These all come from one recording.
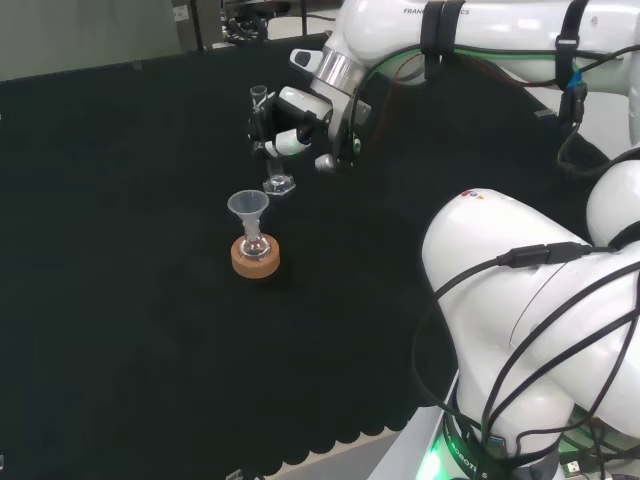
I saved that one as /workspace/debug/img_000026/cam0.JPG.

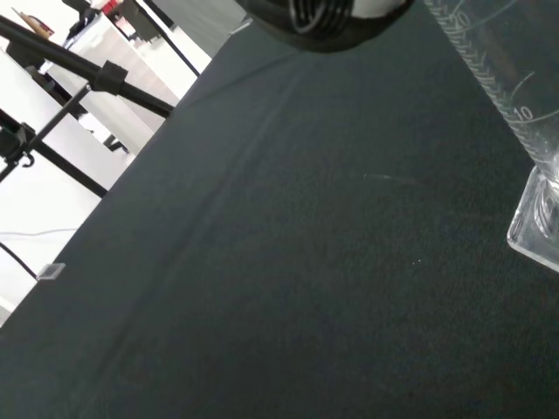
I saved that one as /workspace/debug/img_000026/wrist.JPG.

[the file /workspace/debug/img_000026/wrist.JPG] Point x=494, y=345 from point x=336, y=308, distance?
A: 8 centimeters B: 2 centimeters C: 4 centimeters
A: 8 centimeters
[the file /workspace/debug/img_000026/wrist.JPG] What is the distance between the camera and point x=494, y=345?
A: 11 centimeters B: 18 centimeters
B: 18 centimeters
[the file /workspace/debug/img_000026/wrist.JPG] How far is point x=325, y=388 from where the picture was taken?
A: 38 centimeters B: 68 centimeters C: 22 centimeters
C: 22 centimeters
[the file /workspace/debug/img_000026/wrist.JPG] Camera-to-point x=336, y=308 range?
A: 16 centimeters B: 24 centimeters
B: 24 centimeters
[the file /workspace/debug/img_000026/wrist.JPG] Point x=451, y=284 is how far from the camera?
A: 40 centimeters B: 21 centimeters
B: 21 centimeters
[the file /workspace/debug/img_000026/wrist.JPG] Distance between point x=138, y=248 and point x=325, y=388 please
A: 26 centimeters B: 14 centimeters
A: 26 centimeters
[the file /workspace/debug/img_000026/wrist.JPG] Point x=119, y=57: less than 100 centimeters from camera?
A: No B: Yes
A: No
